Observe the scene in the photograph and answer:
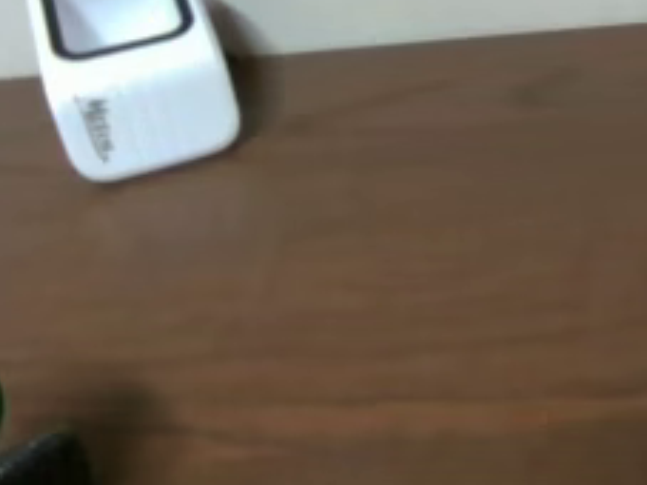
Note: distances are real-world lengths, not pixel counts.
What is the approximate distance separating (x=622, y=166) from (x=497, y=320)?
0.12 meters

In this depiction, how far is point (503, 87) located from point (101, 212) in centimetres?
22.5

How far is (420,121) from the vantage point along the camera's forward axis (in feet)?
1.68

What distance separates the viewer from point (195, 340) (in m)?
0.40

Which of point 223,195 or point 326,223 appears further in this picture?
point 223,195

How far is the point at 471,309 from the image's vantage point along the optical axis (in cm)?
37.3

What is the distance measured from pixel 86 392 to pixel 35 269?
101mm

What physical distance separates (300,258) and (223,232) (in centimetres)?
5.0

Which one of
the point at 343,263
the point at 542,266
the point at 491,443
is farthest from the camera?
the point at 343,263

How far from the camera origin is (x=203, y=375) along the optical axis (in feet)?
1.24

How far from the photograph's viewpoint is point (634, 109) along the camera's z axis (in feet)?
1.56

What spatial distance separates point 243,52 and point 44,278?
0.24 m

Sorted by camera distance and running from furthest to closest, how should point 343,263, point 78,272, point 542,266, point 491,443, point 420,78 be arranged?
1. point 420,78
2. point 78,272
3. point 343,263
4. point 542,266
5. point 491,443

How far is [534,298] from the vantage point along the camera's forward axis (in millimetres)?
369

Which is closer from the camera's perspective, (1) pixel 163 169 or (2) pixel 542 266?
(2) pixel 542 266

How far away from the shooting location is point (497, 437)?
12.39 inches

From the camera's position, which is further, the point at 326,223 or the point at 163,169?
the point at 163,169

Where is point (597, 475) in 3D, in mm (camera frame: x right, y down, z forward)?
(87, 75, 291)

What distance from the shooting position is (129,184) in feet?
1.70

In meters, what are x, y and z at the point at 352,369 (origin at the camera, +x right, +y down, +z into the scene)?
(0.012, 0.047, 0.360)

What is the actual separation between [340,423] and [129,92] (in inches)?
9.11

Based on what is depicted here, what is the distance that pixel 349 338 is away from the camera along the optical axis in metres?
0.38

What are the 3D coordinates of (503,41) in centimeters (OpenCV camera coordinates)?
(11.4, -12.9, 58.0)
